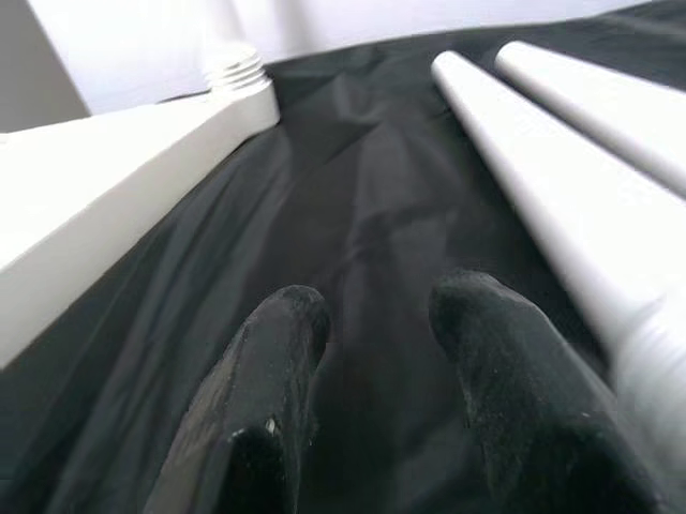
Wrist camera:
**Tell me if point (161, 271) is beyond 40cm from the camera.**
nope

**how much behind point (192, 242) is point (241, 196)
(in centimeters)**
My estimate is 4cm.

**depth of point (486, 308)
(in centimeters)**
Somewhere near 8cm.

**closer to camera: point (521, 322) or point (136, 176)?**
I'd say point (521, 322).

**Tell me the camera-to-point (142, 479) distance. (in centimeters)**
Its depth is about 12cm.

